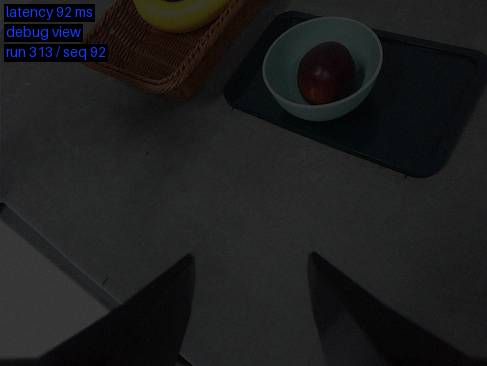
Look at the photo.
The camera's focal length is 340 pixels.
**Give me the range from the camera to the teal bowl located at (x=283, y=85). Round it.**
I'd estimate 0.39 meters.

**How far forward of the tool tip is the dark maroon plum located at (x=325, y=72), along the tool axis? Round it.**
About 0.26 meters.

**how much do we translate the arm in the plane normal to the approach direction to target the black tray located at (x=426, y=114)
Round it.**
Correction is 0.18 meters to the right and 0.01 meters up.

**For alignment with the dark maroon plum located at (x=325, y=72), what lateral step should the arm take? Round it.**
0.08 meters to the right, roughly.

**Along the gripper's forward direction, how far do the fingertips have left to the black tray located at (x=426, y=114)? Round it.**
Still 0.25 meters.

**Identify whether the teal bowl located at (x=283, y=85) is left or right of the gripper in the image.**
For the teal bowl located at (x=283, y=85), it's right.

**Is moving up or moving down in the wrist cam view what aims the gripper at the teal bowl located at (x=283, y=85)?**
It's up.

